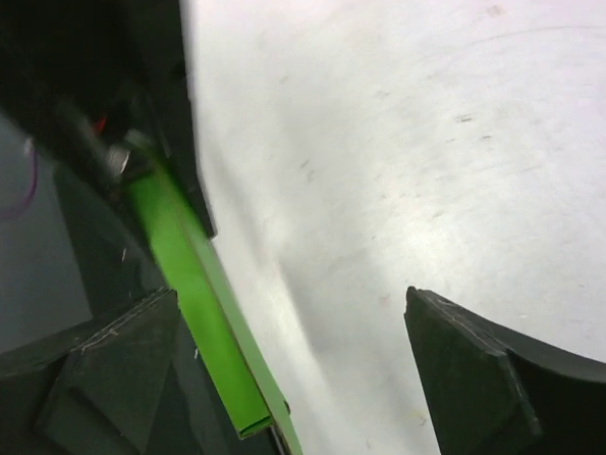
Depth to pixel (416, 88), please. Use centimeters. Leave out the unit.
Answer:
38.2
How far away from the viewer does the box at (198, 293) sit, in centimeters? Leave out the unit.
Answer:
17.7
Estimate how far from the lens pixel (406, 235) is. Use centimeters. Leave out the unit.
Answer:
35.8
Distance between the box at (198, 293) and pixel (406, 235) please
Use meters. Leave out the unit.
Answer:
0.229
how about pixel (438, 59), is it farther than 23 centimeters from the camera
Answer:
yep
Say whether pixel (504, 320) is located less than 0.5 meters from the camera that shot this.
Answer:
yep
